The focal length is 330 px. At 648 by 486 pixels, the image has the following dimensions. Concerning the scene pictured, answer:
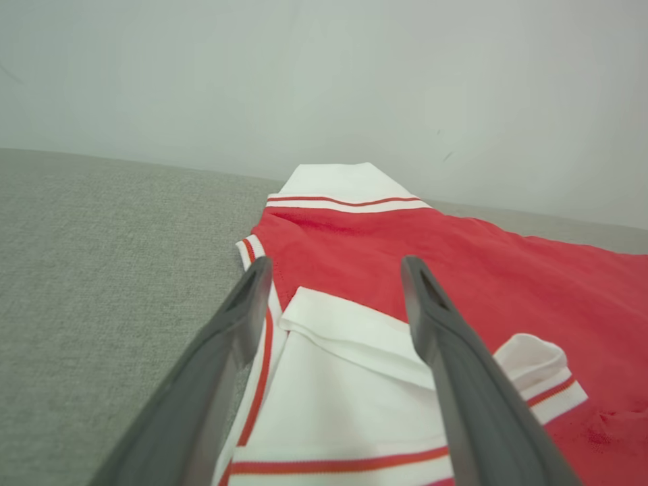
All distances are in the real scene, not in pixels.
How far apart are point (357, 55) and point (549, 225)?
0.324 m

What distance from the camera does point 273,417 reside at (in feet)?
0.442

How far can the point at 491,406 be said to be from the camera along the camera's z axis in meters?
0.061

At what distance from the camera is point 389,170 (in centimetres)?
49.5

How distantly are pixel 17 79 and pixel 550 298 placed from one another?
55.2 cm

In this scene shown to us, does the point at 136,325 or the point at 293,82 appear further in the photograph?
the point at 293,82

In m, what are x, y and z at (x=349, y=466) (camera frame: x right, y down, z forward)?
(0.010, 0.084, 0.125)

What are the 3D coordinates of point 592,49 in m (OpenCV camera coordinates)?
(0.381, -0.274, 0.435)

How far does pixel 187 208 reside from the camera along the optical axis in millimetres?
237

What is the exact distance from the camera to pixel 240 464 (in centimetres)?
12.0

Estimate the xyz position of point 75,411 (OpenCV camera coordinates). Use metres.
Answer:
(-0.092, 0.063, 0.122)

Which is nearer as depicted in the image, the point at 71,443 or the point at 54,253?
the point at 71,443

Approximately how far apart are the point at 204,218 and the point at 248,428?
146 millimetres

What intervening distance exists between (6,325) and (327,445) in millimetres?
146

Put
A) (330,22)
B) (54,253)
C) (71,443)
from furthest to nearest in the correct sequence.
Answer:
(330,22) → (54,253) → (71,443)

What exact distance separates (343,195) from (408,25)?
0.264 meters

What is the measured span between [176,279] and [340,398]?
105mm

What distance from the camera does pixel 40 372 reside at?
129 mm

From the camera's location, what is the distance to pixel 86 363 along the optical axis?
0.136 m

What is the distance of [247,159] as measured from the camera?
443mm

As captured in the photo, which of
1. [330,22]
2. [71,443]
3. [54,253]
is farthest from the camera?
[330,22]

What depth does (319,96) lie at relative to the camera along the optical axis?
0.412 m

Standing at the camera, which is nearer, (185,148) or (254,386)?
(254,386)
